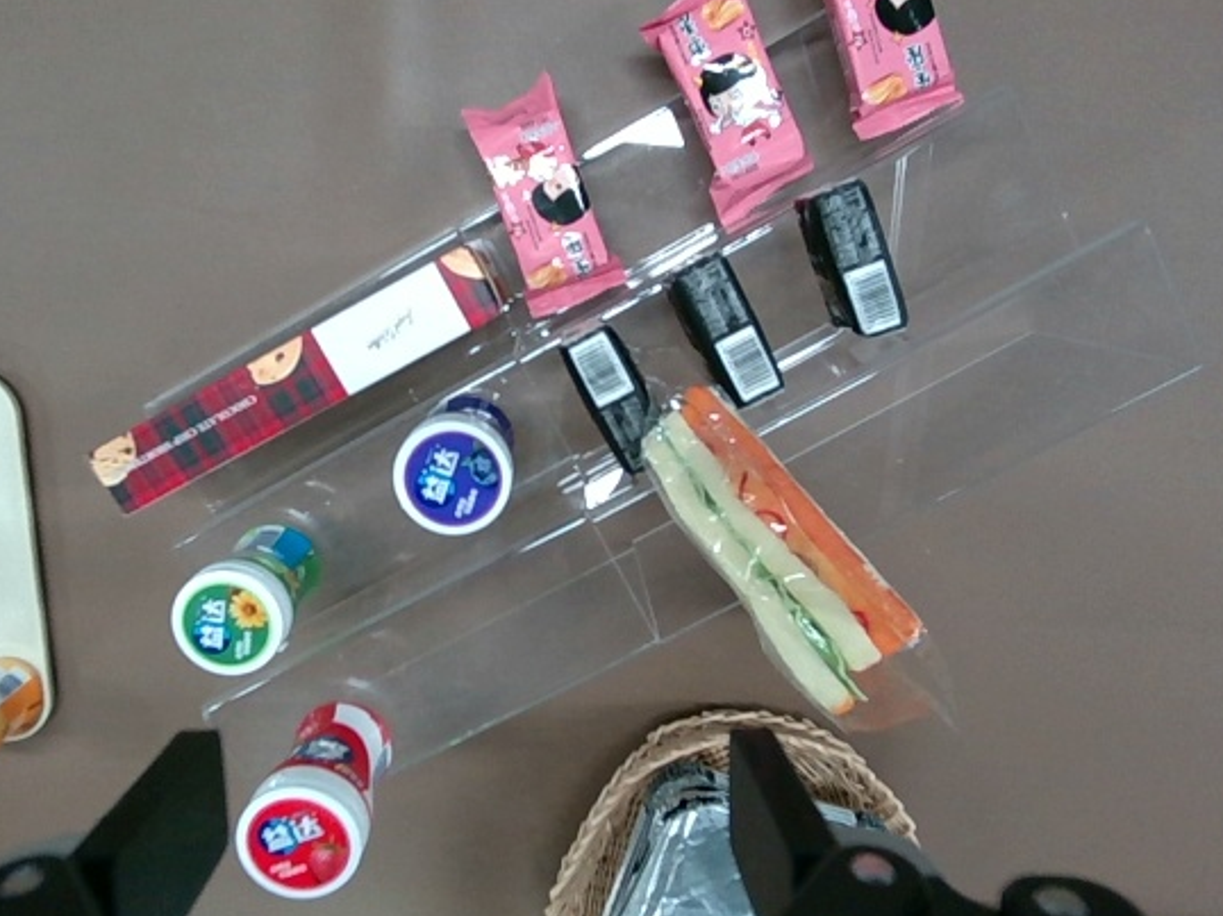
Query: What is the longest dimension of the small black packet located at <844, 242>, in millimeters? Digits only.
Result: 73
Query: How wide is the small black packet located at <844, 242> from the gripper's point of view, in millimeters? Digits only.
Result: 35
